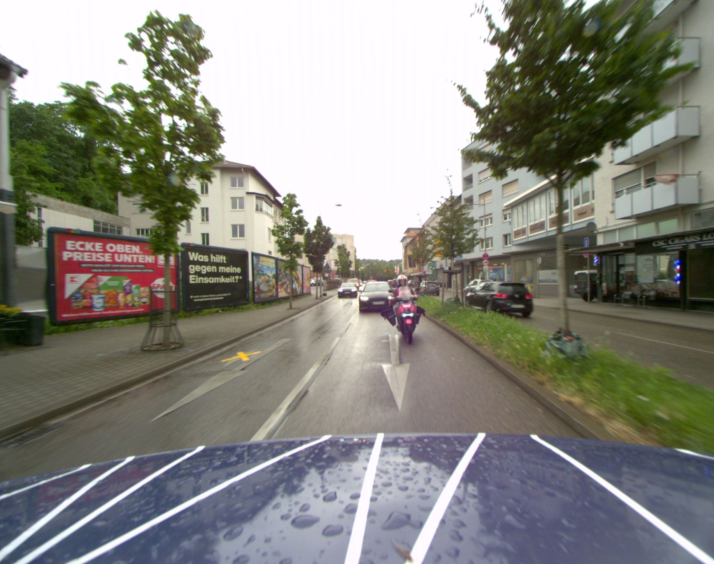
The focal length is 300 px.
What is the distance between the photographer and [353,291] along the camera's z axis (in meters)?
29.0

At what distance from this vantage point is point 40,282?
29.7ft

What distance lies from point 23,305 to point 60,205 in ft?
135

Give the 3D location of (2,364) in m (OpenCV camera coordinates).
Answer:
(-7.22, 1.68, 6.77)

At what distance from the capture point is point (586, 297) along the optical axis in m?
18.8

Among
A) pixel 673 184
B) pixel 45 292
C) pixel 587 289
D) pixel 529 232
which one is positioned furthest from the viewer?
pixel 529 232

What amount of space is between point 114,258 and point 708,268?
22.4 metres

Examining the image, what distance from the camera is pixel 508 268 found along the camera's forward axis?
104 ft

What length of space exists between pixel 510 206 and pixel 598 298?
13463mm

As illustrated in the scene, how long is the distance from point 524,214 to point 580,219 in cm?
765

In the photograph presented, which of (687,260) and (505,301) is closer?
(505,301)

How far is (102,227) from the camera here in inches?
1766

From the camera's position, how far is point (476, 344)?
660 centimetres

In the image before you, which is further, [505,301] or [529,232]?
[529,232]

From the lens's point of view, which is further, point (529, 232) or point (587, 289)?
point (529, 232)

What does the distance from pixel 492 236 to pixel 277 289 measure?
25693 mm

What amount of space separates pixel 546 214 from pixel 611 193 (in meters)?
7.22

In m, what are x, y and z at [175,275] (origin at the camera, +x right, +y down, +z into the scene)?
(-7.15, -0.24, 12.55)

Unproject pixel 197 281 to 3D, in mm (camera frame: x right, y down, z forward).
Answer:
(-6726, -31, 13425)

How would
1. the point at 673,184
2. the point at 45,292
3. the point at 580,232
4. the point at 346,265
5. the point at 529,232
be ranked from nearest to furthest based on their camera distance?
the point at 45,292 → the point at 673,184 → the point at 580,232 → the point at 529,232 → the point at 346,265

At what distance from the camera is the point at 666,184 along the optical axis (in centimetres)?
1122

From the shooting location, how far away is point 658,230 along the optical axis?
43.0 ft

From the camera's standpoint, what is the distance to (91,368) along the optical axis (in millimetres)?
6340
